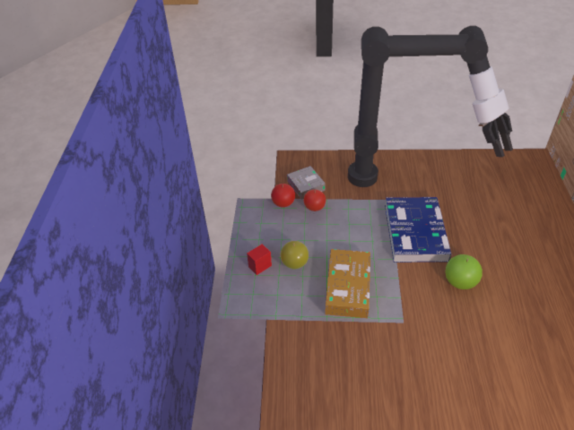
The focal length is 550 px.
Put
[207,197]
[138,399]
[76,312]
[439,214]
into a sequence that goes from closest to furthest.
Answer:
[76,312]
[138,399]
[439,214]
[207,197]

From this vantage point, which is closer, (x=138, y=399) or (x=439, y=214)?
(x=138, y=399)

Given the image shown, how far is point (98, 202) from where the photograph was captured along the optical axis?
0.970 metres

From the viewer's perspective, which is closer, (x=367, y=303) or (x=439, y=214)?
(x=367, y=303)

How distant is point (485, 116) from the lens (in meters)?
1.436

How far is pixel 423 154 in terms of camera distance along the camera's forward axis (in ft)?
5.536

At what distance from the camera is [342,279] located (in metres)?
1.315

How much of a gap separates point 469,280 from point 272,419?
1.794ft

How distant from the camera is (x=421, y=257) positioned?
54.51 inches

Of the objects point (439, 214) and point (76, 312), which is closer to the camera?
point (76, 312)

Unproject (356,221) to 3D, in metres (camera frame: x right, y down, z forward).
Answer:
(0.188, 0.018, 1.499)

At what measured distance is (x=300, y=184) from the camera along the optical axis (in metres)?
1.567

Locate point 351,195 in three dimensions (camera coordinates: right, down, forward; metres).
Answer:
(0.182, -0.055, 1.571)

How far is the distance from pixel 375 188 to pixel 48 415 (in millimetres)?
1060

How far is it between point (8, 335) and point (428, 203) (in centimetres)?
110.4

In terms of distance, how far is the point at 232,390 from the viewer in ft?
5.950

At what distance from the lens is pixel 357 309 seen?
1.262m

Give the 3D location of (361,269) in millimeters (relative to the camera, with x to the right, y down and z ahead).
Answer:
(180, 131, 1334)

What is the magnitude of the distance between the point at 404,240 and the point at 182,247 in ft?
2.093

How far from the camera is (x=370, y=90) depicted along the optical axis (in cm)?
137.9

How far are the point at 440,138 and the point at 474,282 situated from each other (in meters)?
1.537

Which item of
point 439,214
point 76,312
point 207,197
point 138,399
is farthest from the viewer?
point 207,197

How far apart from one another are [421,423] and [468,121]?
200.6cm
